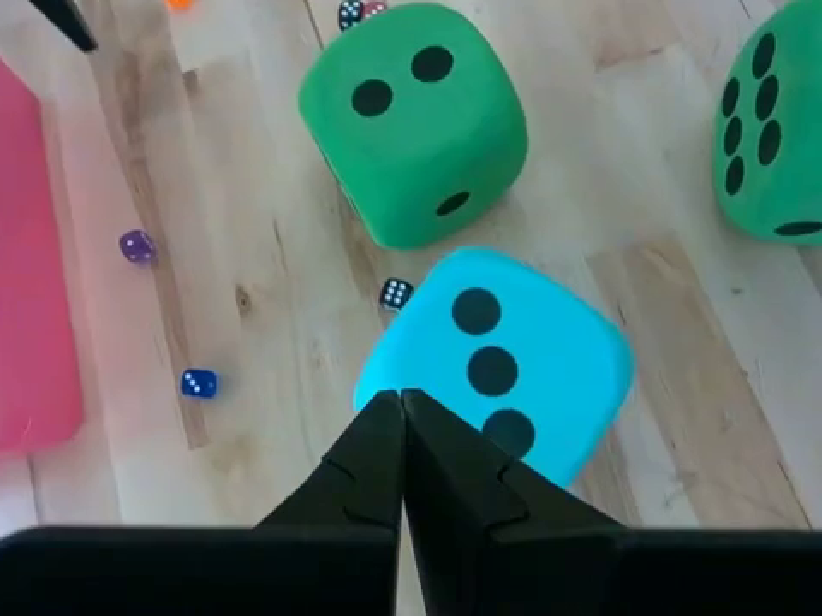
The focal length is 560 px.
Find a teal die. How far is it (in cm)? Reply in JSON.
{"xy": [499, 367], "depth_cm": 18.7}
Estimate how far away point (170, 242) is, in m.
0.314
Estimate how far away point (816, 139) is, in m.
0.192
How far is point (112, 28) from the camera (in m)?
0.358
